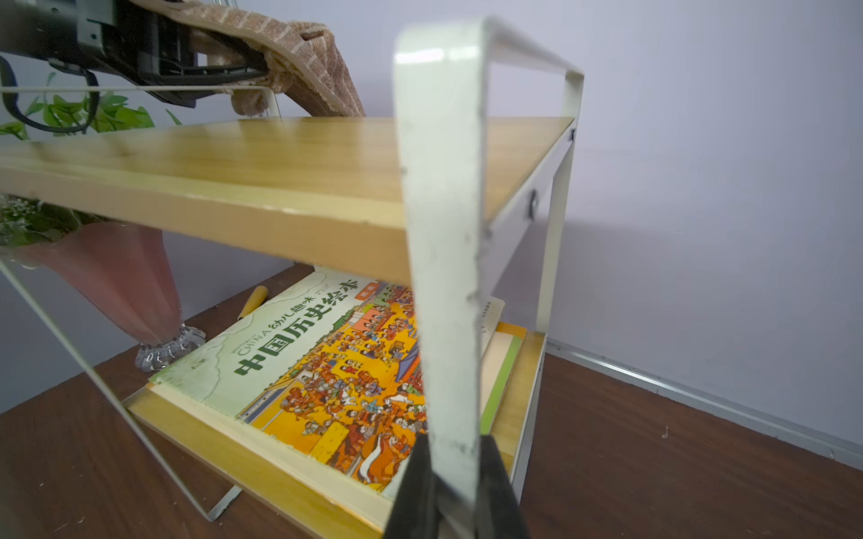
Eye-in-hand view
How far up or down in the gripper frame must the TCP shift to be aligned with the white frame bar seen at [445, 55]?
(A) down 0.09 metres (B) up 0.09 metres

B

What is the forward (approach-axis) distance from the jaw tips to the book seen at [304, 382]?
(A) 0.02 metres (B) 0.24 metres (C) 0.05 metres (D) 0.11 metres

D

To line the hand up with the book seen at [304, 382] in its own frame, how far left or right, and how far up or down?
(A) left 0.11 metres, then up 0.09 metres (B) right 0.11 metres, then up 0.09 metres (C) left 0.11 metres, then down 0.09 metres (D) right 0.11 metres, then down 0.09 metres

C

